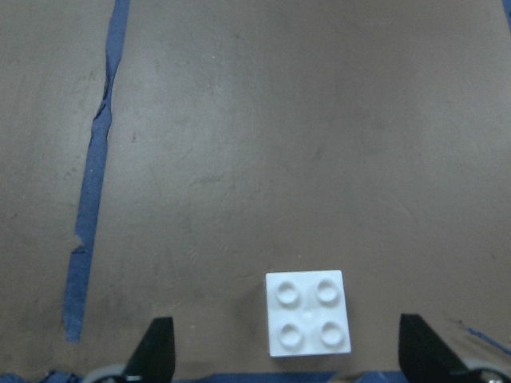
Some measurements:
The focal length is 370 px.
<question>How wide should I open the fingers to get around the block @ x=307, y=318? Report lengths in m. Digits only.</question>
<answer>0.031</answer>
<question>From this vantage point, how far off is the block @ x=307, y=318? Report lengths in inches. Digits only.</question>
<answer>5.8</answer>
